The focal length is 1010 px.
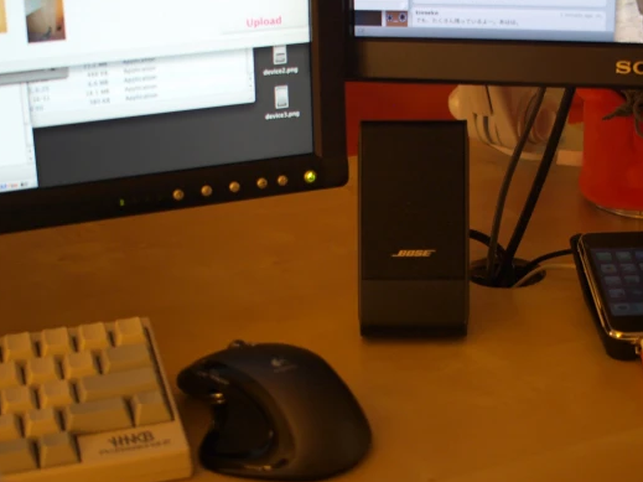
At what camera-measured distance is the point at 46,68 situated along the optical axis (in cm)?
59

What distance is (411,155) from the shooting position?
0.66 meters

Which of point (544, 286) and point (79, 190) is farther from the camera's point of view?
point (544, 286)

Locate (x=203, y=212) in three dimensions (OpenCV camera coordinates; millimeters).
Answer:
(-102, -25, 881)

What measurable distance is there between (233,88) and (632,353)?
30cm

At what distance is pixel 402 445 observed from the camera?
55cm

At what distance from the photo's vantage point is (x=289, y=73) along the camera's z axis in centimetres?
64

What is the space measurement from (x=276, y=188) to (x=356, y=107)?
0.80 meters

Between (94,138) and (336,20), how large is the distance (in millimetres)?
165

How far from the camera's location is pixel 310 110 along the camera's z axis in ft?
2.13

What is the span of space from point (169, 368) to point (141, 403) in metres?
0.10

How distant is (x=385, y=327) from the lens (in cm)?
65

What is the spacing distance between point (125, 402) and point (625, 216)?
0.49m

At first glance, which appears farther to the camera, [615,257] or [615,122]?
[615,122]

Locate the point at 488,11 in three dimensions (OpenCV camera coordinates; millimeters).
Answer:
(113, -155, 680)

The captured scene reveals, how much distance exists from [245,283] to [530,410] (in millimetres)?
253

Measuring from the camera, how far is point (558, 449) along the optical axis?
21.5 inches

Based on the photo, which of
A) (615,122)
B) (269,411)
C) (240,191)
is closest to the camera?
(269,411)

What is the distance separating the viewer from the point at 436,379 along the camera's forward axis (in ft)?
2.02

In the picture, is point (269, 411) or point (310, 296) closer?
point (269, 411)

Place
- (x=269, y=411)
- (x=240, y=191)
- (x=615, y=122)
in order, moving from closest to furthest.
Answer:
1. (x=269, y=411)
2. (x=240, y=191)
3. (x=615, y=122)

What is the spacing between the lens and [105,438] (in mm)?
532

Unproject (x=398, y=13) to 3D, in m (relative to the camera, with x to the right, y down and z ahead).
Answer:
(0.05, -0.16, 0.69)
